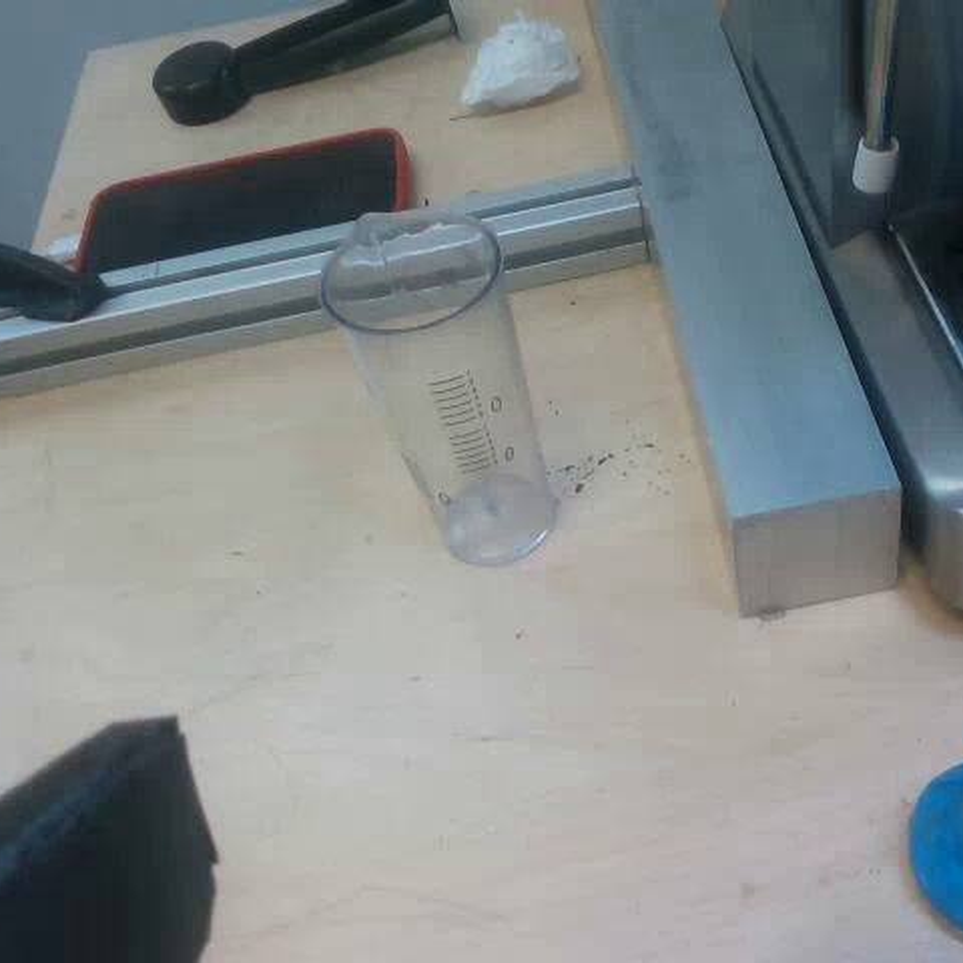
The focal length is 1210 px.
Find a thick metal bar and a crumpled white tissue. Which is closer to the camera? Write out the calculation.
Thick metal bar: pixel (761, 342), depth ≈ 39.5 cm
Crumpled white tissue: pixel (520, 61), depth ≈ 57.3 cm
Comparison: 39.5 < 57.3
Closer: thick metal bar
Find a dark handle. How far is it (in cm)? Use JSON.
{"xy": [299, 51], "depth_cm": 61.7}
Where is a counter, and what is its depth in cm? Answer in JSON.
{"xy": [370, 683], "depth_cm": 39.2}
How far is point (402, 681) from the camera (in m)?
0.39
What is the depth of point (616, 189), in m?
0.50
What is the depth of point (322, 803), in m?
0.37
